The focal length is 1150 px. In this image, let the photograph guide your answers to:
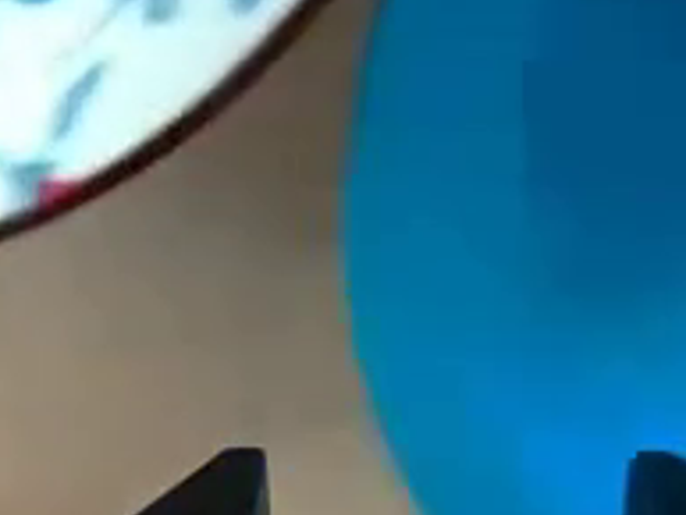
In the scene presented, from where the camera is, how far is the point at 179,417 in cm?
17.6

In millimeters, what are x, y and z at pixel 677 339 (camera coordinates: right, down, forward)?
(42, 10, 142)

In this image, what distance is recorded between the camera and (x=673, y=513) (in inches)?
3.61

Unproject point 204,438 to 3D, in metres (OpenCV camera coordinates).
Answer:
(-0.021, 0.028, 0.177)

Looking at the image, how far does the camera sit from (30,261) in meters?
0.166

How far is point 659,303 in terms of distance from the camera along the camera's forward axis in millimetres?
140

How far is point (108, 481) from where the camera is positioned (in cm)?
18.0

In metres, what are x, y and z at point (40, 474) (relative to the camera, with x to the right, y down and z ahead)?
(-0.047, 0.034, 0.180)

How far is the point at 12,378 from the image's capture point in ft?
0.568

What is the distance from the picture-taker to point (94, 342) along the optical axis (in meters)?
0.171

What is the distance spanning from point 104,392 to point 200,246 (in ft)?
0.093

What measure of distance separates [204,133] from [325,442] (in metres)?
0.051

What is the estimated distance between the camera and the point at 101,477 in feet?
0.591

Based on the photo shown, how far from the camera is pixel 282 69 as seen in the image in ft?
0.508
